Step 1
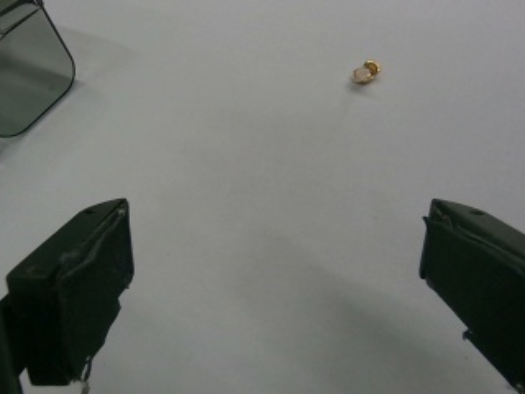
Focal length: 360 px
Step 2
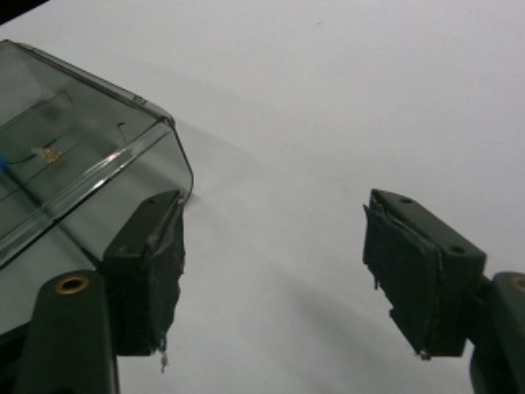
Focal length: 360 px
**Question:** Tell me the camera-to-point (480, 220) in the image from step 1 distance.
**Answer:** ~3.3 inches

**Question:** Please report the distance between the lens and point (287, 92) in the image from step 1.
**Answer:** ~7.4 inches

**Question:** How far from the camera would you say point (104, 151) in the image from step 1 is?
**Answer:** ~6.9 inches

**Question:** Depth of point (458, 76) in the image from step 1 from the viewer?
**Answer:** ~7.3 inches

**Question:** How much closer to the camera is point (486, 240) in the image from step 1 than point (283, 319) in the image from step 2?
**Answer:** 2.6 inches

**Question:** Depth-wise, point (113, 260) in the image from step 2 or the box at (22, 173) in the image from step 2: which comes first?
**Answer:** point (113, 260) in the image from step 2

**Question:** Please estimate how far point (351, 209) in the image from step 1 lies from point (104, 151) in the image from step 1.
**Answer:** ~4.8 inches

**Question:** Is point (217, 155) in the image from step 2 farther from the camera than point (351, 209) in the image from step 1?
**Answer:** yep

